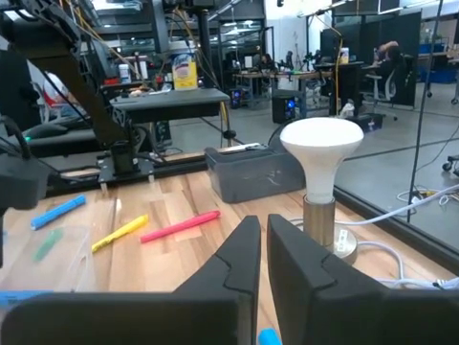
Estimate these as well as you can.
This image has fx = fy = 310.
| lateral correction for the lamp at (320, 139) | right |
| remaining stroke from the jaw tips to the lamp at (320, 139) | 23.1 centimetres |
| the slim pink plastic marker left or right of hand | left |
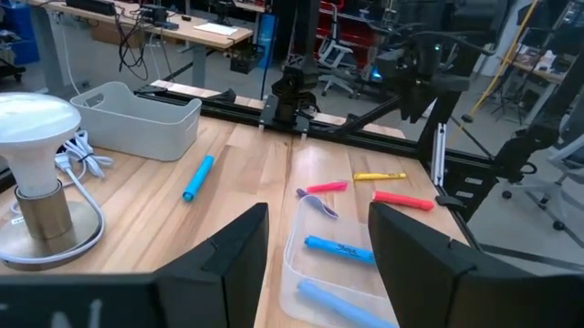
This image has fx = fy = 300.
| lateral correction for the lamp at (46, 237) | left |
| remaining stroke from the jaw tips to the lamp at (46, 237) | 19.3 centimetres |
